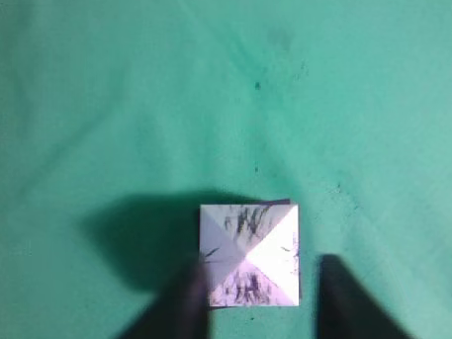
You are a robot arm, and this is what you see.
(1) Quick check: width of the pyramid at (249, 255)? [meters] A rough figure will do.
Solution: 0.06 meters
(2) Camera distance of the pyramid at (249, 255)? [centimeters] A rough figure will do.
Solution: 29 centimeters
